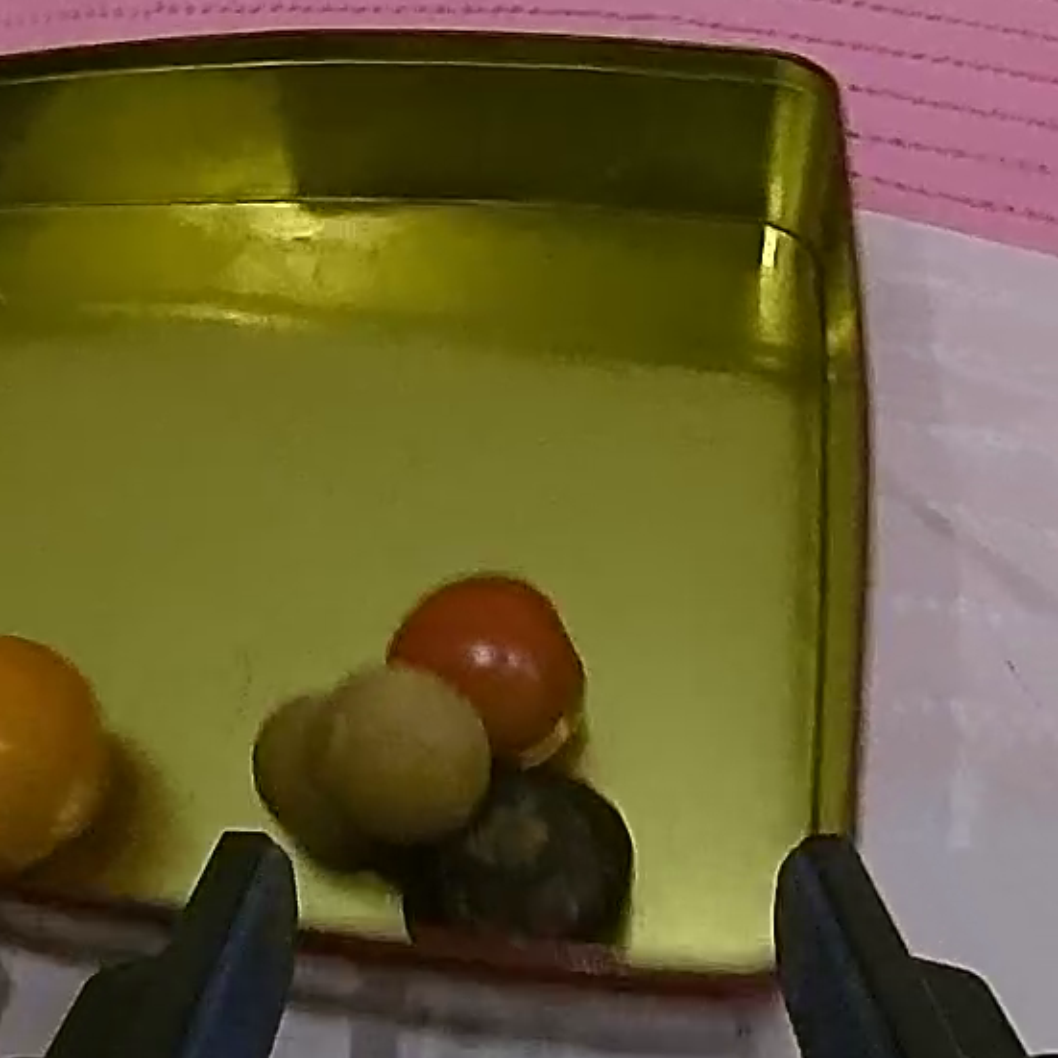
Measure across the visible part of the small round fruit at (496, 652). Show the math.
Physical span ≈ 2.9 cm
Edges: (429, 593), (576, 723)
Apparent span = √((576 − 429)² + (723 − 593)²) = 196 px
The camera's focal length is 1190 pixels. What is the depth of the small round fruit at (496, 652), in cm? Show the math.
Depth = focal length × physical span / apparent span = 1190 × 2.9 / 196 = 17.6 cm
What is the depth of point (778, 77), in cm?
21.4
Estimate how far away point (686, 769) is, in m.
0.191
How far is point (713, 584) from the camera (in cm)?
20.9
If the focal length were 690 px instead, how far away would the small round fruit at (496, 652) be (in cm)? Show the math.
Depth = focal length × physical span / apparent span = 690 × 2.9 / 196 = 10.2 cm
